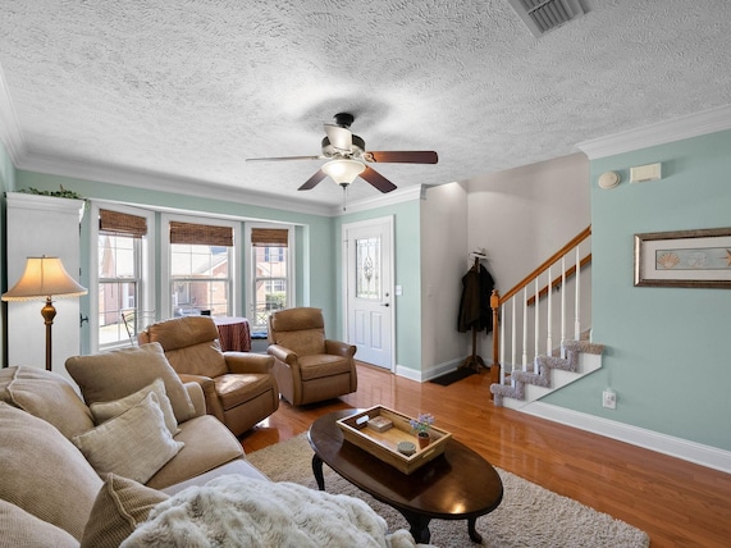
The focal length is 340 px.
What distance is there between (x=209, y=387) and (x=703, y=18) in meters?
3.35

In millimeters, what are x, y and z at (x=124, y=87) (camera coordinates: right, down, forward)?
(-1407, -1088, 2025)

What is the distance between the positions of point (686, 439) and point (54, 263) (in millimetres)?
4553

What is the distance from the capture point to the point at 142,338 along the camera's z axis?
2850 millimetres

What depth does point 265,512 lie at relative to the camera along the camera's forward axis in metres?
0.68

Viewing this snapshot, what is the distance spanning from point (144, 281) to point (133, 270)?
0.53ft

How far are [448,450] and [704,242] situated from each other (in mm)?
2305

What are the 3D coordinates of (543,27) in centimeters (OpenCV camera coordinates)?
(78, -108, 150)

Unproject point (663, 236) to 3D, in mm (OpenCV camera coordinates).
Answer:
(2206, -278, 2517)

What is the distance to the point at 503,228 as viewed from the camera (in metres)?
4.64

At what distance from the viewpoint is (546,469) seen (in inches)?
91.6

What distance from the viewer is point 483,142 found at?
286 cm

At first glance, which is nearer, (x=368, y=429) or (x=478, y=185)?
(x=368, y=429)

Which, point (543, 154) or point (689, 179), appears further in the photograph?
point (543, 154)

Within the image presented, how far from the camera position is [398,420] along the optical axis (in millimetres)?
2078

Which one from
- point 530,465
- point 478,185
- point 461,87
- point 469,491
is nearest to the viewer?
point 469,491

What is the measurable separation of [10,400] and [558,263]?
4525 mm

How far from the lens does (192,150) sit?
9.88 feet

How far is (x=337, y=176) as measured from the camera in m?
2.35

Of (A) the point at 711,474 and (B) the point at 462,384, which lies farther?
(B) the point at 462,384

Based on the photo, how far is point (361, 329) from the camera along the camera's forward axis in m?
5.10

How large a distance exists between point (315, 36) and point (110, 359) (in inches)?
78.2

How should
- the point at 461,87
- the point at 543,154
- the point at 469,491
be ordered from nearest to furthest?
1. the point at 469,491
2. the point at 461,87
3. the point at 543,154
